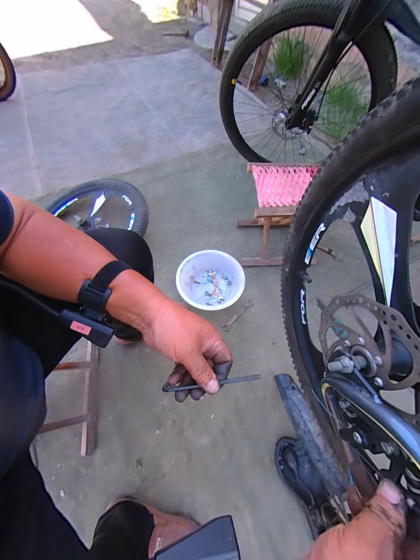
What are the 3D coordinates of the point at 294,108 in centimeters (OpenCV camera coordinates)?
(30.8, -62.3, 73.6)

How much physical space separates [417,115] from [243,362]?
671mm

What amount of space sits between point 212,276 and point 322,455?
2.003 feet

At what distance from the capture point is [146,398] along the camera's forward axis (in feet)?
2.07

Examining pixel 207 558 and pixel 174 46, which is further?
pixel 174 46

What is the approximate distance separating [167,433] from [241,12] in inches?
84.24

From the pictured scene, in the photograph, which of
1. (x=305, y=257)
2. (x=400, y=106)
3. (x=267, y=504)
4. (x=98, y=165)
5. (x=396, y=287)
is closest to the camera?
(x=400, y=106)

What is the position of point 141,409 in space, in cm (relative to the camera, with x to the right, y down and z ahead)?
(-21.0, 39.3, 61.7)

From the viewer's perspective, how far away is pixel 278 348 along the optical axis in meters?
0.71

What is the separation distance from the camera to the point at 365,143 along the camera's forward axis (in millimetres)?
221

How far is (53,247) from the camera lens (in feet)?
0.82

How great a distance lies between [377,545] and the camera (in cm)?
15.4

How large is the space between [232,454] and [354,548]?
1.673ft

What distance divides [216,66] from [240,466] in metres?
2.20

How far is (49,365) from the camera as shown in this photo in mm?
377

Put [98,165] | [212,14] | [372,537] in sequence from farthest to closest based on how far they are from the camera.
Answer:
[212,14] → [98,165] → [372,537]

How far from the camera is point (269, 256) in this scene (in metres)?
0.88

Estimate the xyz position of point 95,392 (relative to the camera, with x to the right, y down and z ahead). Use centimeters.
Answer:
(-36.1, 35.5, 63.9)

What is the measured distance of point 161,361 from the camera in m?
0.69

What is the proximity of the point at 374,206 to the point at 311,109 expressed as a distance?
682 mm

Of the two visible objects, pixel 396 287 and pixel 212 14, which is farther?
pixel 212 14

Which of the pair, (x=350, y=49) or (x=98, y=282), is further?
(x=350, y=49)

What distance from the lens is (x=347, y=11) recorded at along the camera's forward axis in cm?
46.8
